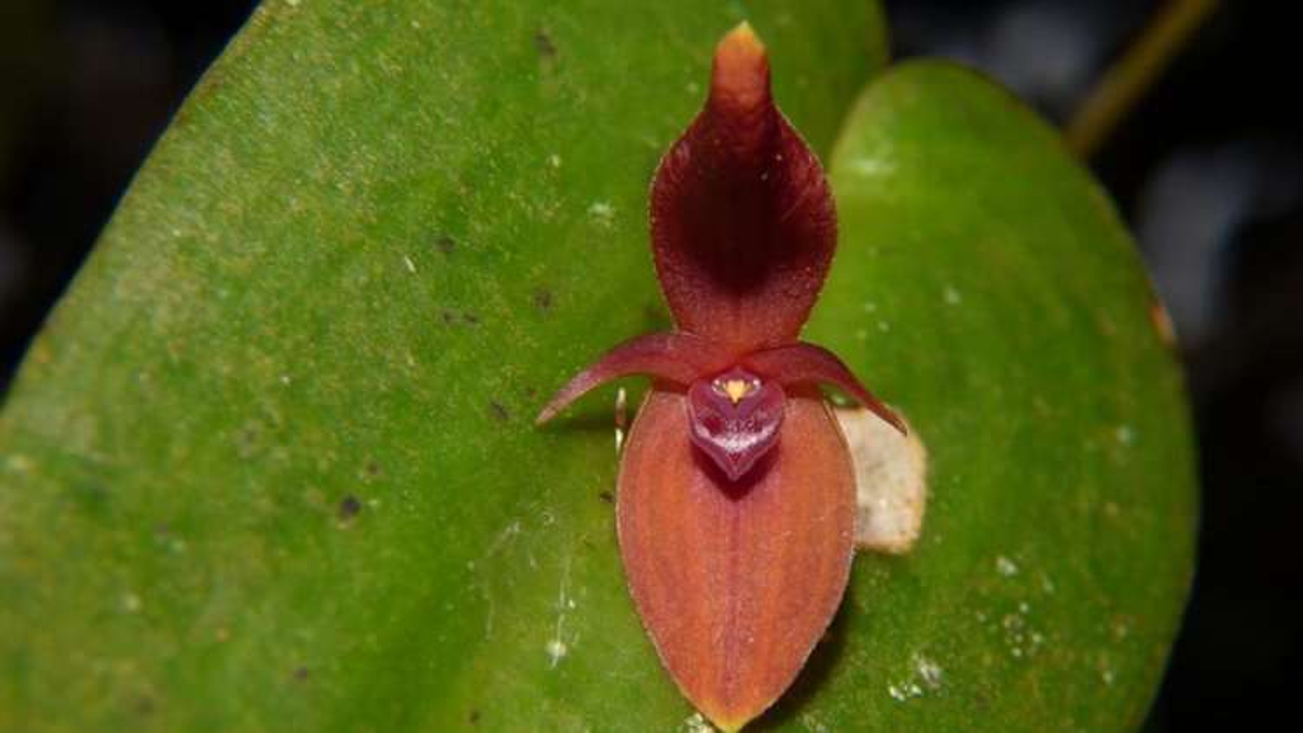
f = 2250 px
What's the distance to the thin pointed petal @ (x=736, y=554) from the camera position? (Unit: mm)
55mm
